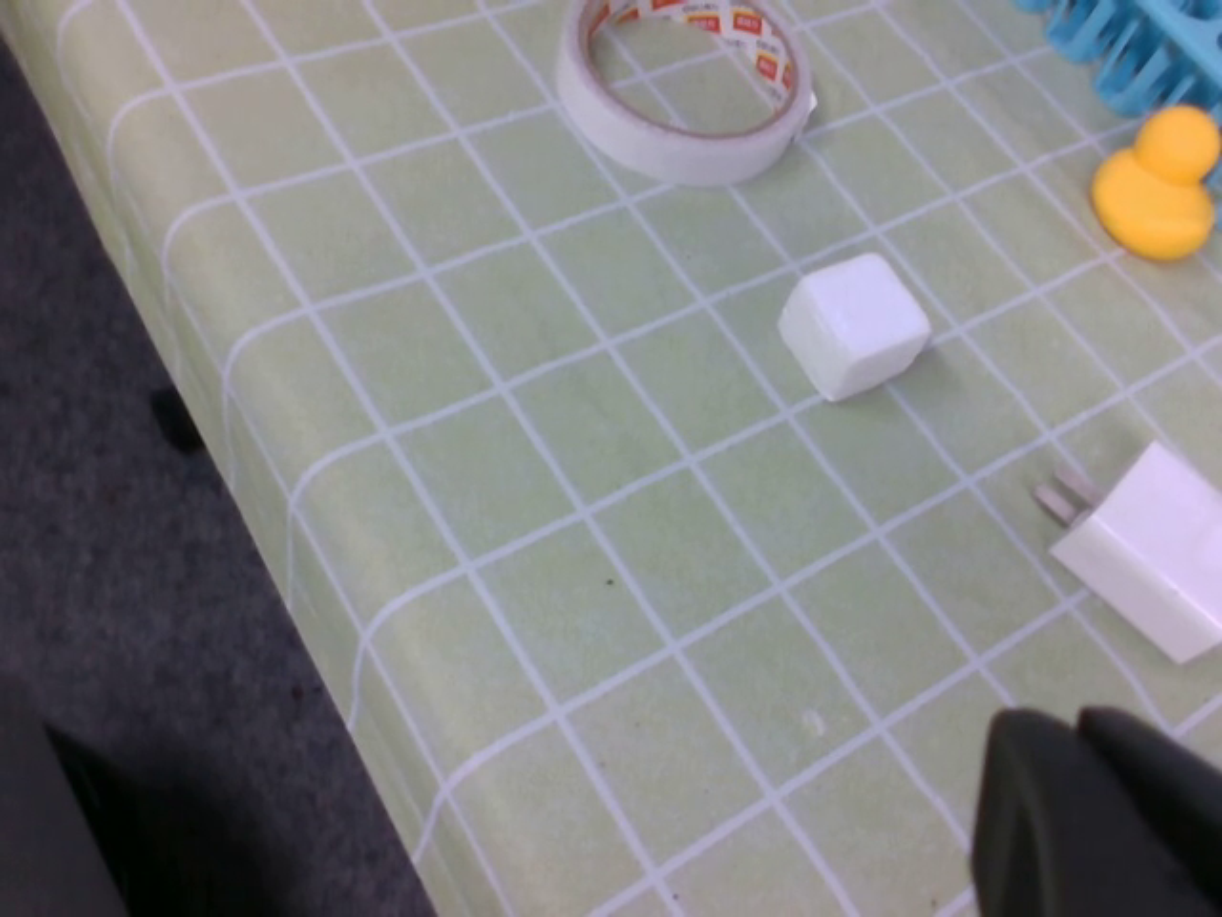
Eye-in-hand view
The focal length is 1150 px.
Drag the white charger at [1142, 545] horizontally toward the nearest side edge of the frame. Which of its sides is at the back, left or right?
left
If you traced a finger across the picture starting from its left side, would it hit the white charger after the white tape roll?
yes
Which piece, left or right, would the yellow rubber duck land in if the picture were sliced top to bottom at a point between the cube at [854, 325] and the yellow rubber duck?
right
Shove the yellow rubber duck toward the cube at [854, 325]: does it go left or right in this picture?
left
